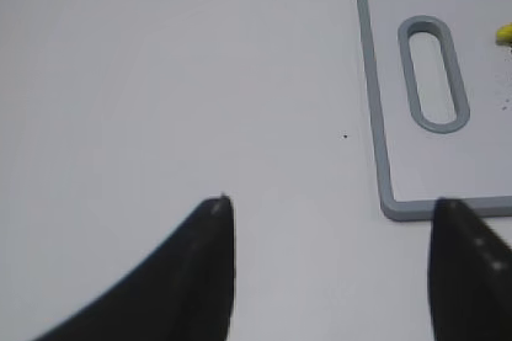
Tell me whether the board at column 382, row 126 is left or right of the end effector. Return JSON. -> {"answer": "right"}
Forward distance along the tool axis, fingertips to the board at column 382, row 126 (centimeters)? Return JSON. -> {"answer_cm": 27.4}
